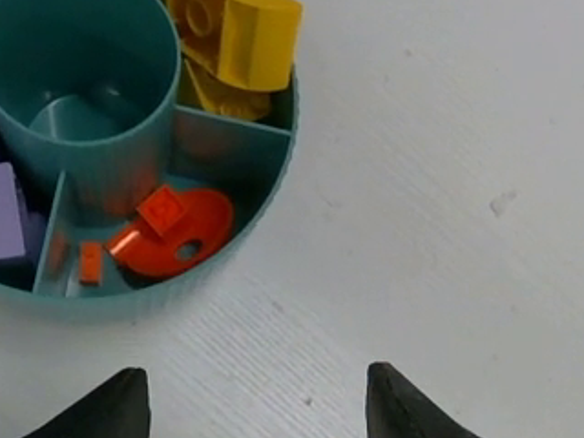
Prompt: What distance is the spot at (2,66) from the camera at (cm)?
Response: Somewhere near 24.5 centimetres.

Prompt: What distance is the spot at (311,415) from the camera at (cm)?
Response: Somewhere near 32.7 centimetres.

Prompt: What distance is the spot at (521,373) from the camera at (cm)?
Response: Somewhere near 35.5 centimetres.

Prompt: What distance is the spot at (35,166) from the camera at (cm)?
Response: Somewhere near 23.7 centimetres.

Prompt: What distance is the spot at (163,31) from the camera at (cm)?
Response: Somewhere near 24.1 centimetres.

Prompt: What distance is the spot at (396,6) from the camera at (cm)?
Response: Somewhere near 39.8 centimetres.

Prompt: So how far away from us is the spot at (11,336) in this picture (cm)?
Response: Looks like 30.8 centimetres.

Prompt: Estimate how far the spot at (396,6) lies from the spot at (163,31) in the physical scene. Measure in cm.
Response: About 19.3 centimetres, straight-line.

